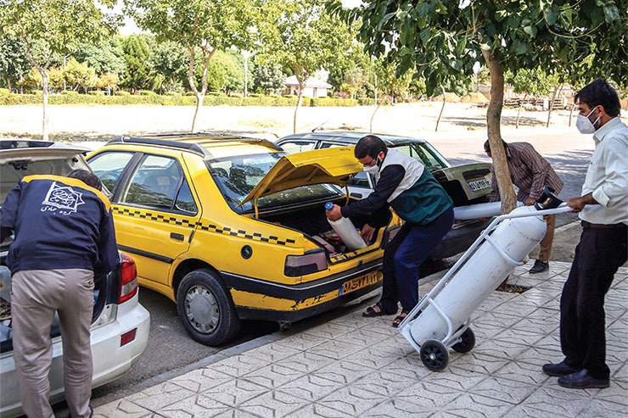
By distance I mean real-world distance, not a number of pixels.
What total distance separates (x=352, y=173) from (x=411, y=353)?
65.5 inches

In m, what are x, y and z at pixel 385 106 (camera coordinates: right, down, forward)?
(8.86, -12.69, 71.56)

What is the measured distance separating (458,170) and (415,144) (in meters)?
0.98

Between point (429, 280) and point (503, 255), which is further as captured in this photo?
point (429, 280)

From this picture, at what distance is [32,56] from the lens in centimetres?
2023

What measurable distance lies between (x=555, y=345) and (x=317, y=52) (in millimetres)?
19990

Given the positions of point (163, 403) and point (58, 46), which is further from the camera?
point (58, 46)

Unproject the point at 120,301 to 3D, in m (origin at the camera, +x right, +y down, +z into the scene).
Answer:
(-1.27, 0.61, 3.82)

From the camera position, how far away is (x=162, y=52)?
244 feet

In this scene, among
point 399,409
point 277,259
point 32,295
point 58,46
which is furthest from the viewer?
point 58,46

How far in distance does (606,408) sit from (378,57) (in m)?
4.16

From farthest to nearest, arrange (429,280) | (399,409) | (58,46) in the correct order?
(58,46) → (429,280) → (399,409)

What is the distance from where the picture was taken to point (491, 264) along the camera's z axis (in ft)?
13.5

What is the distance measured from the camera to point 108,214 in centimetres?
343

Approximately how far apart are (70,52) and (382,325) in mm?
18017

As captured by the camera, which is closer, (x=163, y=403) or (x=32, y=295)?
(x=32, y=295)

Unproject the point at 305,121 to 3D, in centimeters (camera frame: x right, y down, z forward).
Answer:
(-61, -656, 4347)

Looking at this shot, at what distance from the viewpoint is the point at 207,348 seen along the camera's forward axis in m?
5.03

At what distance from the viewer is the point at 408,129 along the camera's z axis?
39.2 m

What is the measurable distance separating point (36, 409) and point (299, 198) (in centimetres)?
325

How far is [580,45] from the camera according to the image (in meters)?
6.83

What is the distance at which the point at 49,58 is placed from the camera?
20.1m

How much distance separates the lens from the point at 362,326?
5.27 meters
